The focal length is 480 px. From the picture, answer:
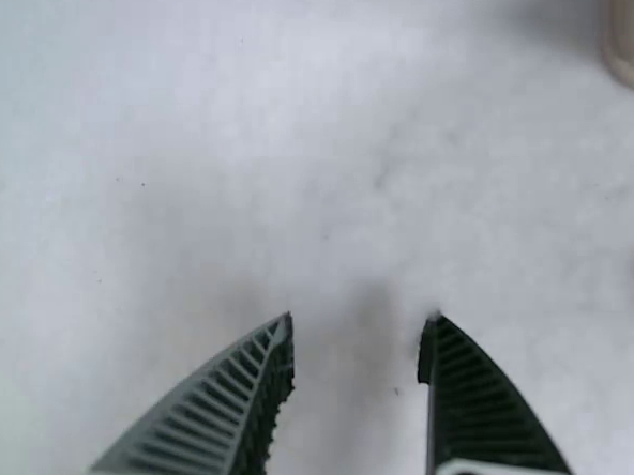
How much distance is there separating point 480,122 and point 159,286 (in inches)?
4.65

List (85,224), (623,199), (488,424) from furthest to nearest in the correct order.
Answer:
(85,224)
(623,199)
(488,424)

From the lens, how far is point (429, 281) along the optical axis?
5.47 inches

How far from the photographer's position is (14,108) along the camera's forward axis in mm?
214

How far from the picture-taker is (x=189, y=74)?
186 mm

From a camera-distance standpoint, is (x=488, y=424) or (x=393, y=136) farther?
(x=393, y=136)

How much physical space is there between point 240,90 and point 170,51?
3.9cm

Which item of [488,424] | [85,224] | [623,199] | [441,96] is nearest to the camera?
[488,424]

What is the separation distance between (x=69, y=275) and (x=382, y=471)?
0.431 ft

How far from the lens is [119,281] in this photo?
17.4cm

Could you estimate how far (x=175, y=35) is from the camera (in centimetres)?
19.3

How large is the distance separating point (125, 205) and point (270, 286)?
68 millimetres

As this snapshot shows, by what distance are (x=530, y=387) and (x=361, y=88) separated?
104 mm

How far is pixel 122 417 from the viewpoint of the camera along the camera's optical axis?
0.527ft

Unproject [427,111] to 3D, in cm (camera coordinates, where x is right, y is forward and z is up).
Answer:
(3.5, 15.1, 3.9)

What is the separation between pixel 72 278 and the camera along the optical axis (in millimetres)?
181

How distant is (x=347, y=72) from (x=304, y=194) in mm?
44

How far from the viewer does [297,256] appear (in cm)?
15.4

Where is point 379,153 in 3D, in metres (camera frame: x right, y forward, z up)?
(0.020, 0.153, 0.027)

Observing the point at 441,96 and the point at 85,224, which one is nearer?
the point at 441,96

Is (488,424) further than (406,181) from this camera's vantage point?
No

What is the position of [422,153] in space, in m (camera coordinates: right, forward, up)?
(0.032, 0.149, 0.026)

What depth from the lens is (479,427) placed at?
80mm
